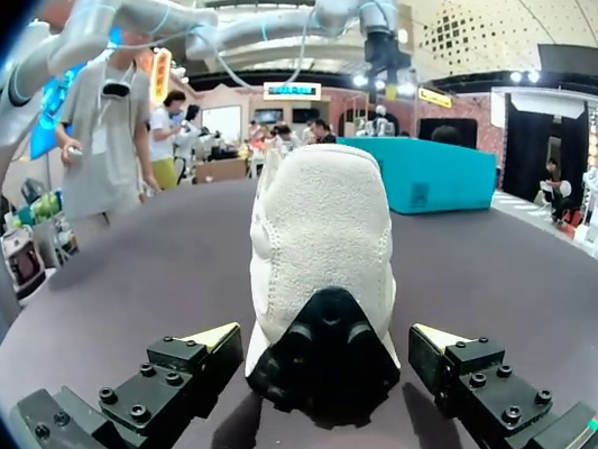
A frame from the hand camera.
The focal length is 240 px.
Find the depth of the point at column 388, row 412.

That's 8.9 cm.

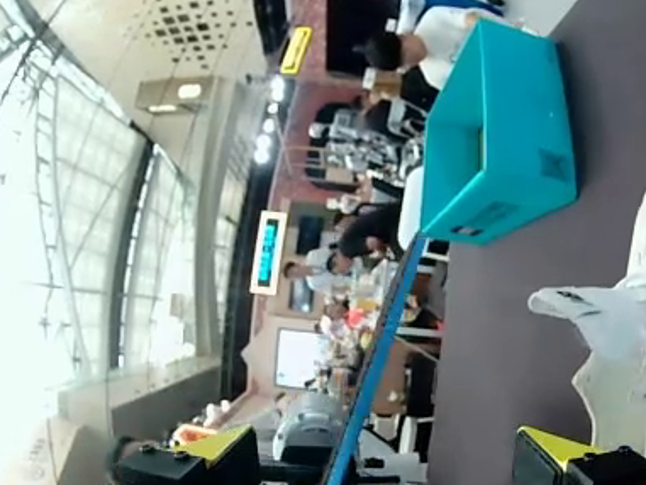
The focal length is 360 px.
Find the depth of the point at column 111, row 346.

That's 519.3 cm.

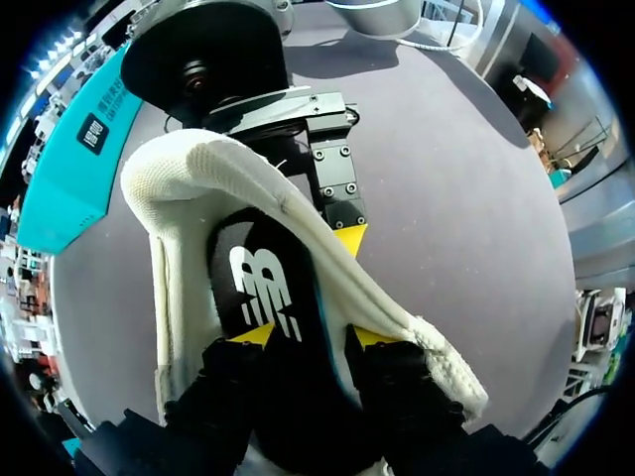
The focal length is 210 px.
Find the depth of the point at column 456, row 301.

That's 13.4 cm.

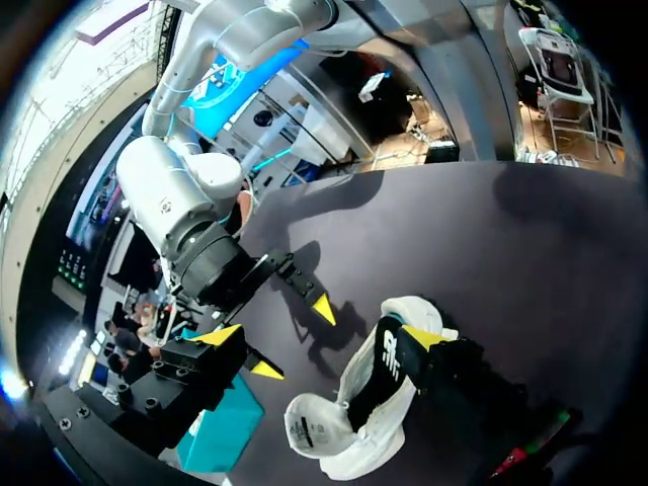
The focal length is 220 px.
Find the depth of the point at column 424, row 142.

That's 153.7 cm.

